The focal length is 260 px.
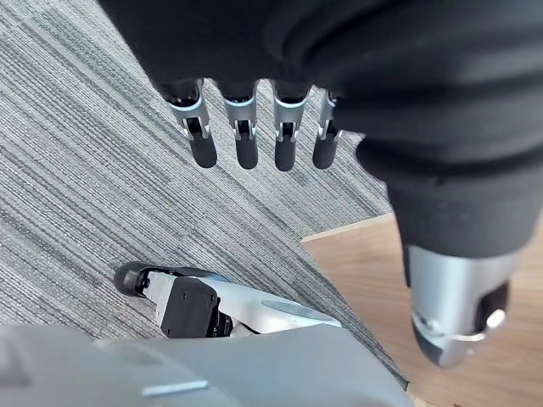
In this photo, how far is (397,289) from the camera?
1.152ft

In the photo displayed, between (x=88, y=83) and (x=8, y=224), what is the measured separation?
0.280 m

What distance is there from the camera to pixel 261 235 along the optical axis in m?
0.529

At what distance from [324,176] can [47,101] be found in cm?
55.6

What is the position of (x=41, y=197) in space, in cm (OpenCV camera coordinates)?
(-38.9, -2.2, 41.9)

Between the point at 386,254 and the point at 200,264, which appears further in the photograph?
the point at 200,264

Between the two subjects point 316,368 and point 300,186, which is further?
point 300,186

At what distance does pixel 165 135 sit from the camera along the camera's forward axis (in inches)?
19.96

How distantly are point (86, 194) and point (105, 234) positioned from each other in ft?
0.252

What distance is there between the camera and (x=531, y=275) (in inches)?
8.06

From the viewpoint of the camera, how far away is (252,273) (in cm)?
50.5

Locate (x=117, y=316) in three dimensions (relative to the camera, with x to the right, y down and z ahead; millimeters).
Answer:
(-263, 171, 417)

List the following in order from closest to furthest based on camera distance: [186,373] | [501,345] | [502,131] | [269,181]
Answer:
[502,131]
[186,373]
[501,345]
[269,181]

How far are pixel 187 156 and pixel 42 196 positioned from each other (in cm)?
24.2

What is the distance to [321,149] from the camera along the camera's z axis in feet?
0.490

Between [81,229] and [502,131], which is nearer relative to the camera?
[502,131]

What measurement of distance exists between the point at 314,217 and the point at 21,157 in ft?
1.774

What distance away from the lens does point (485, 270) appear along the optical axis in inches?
1.63

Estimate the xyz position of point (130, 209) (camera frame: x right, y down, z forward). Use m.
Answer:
(-0.266, -0.004, 0.458)

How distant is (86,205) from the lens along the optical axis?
1.436ft

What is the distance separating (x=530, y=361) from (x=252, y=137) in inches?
14.06

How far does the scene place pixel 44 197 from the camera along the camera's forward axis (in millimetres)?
421

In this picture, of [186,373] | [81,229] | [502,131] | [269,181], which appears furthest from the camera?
[269,181]
